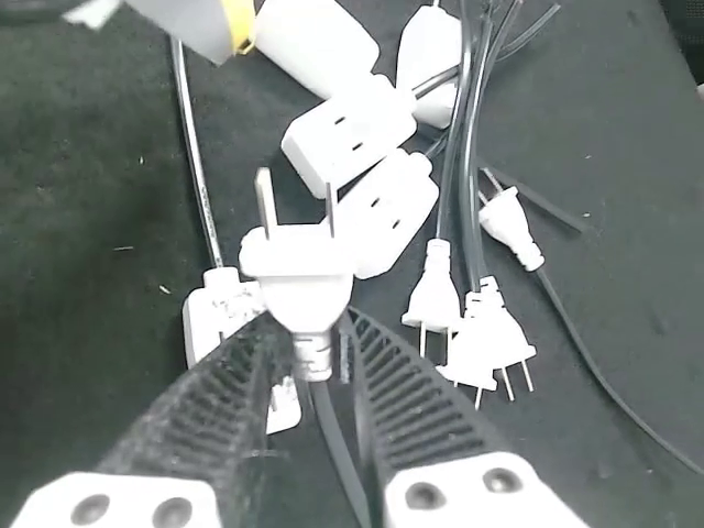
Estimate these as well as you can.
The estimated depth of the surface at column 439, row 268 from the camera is 8.2in.
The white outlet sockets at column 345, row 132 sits 7.5in from the camera.
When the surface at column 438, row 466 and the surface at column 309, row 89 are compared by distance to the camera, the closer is the surface at column 438, row 466.
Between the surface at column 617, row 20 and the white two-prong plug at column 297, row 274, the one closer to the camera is the white two-prong plug at column 297, row 274.
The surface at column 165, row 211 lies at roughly 6.9in from the camera.
